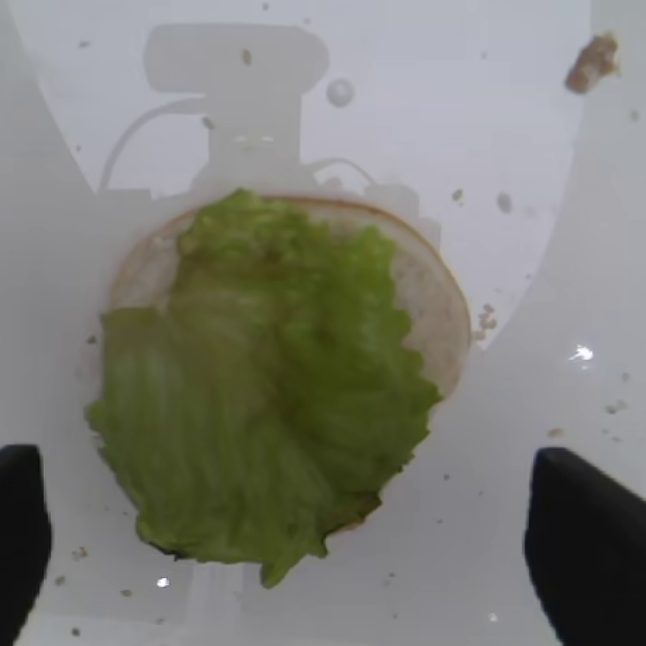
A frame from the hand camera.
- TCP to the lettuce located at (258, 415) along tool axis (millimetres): 39
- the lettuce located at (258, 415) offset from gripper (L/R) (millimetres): left by 6
